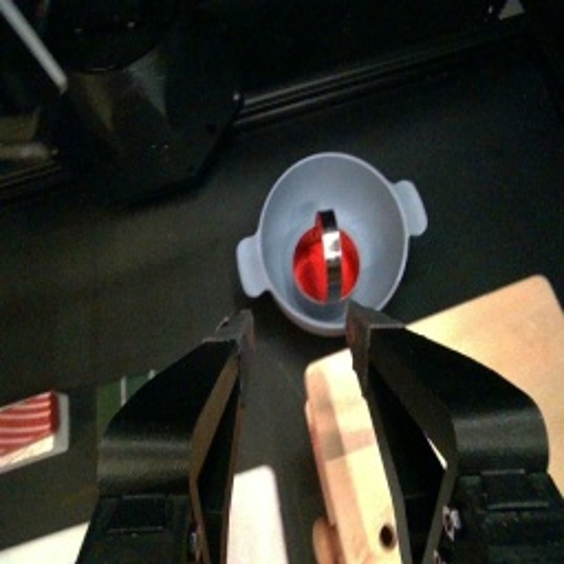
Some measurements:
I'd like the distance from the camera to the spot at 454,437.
around 0.074 metres
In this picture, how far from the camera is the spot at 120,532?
around 0.066 metres
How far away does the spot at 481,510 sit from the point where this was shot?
around 0.067 metres
